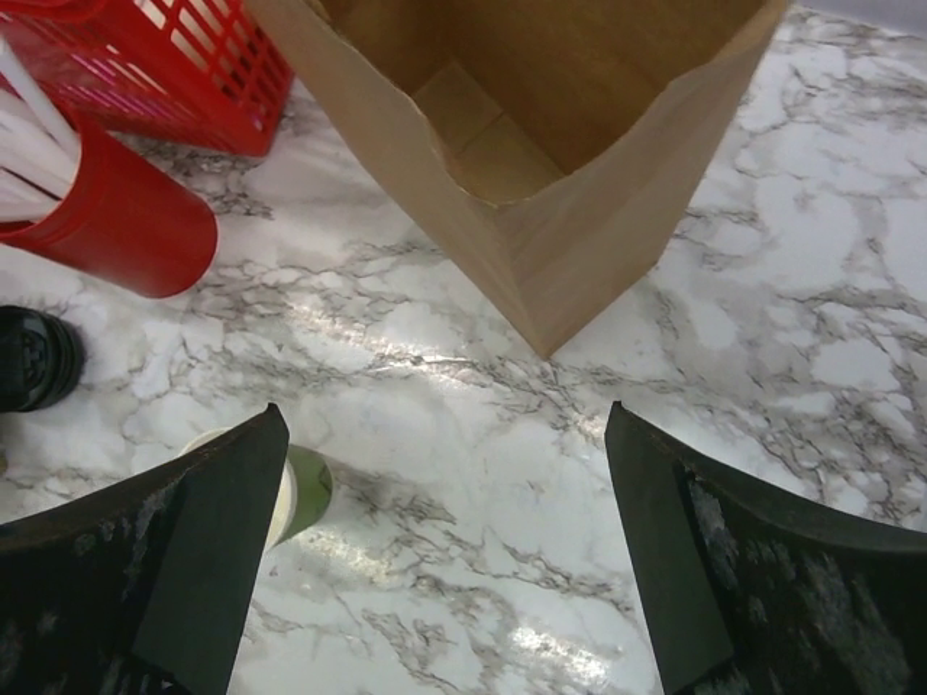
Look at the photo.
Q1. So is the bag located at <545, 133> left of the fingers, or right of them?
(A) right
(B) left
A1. (A)

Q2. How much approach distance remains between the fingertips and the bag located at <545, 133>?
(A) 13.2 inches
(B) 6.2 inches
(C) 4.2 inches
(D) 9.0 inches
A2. (A)

